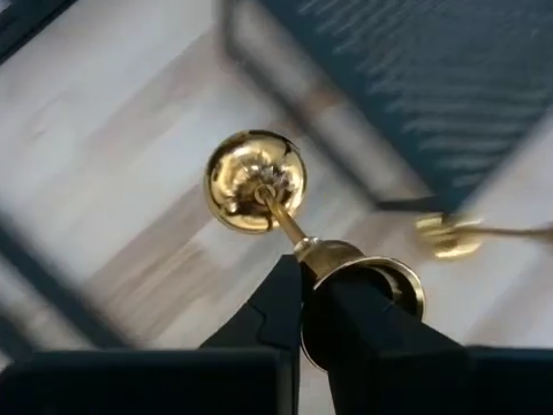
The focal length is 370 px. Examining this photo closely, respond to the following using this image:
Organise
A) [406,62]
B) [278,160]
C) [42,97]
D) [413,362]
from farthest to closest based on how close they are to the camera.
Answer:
1. [42,97]
2. [406,62]
3. [278,160]
4. [413,362]

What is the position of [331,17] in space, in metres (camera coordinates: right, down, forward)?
(0.032, -0.111, 0.219)

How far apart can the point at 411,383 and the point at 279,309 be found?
31 millimetres

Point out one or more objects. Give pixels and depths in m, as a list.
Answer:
- gold candle stick holder (255, 179): 0.159 m

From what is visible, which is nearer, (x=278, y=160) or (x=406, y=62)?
(x=278, y=160)

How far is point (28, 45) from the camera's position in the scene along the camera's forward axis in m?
0.33

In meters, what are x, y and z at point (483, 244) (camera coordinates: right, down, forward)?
(0.212, 0.039, 0.381)

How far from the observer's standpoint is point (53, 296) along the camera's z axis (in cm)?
32.5

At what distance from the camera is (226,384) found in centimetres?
3.4

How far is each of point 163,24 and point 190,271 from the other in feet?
0.76

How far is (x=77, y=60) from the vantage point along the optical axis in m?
0.34

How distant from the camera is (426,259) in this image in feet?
1.22

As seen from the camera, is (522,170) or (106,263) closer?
(106,263)

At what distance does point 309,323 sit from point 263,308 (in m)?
0.03

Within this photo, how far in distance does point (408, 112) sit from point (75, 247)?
29.7 centimetres

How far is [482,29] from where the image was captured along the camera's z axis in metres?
0.23

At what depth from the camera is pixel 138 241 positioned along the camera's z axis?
1.118 ft

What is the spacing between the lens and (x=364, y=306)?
7.2cm
